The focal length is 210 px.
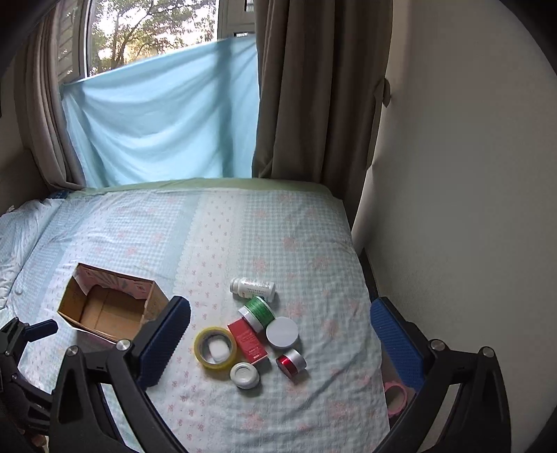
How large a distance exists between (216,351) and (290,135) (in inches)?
29.13

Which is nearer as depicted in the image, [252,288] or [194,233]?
[252,288]

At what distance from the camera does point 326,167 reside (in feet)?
2.893

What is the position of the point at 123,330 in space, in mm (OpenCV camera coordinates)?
(-410, 241, 412)

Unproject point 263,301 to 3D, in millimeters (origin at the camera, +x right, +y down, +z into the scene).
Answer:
(-34, 134, 446)

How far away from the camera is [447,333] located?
0.342 meters

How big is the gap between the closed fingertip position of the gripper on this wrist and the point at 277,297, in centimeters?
40.7

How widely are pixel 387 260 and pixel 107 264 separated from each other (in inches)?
38.18

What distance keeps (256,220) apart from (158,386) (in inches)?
22.52

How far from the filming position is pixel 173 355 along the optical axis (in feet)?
1.313

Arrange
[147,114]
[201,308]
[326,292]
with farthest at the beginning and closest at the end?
[147,114]
[326,292]
[201,308]

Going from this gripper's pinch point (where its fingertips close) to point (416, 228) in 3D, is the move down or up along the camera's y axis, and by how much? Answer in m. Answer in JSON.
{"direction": "up", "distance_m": 0.065}

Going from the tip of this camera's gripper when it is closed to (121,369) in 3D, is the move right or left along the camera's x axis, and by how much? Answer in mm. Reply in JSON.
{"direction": "left", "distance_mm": 57}

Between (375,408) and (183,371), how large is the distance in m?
0.437

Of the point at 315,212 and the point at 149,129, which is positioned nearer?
the point at 315,212

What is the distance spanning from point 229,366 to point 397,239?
0.611 meters

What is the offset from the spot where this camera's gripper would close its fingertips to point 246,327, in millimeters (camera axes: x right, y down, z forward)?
(-70, 155, 301)

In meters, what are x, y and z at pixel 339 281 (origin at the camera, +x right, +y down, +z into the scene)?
(0.165, 0.116, 0.556)

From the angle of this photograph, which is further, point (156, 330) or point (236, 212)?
point (236, 212)

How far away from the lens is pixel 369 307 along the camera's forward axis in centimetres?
49.9

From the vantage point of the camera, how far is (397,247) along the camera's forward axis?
0.622m

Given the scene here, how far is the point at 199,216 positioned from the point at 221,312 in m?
0.366

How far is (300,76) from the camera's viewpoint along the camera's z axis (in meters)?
0.567

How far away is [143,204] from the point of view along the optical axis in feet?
2.447

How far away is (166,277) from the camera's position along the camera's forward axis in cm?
53.9

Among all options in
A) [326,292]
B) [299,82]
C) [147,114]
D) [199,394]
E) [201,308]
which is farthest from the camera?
[147,114]

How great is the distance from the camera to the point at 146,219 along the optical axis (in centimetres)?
69.4
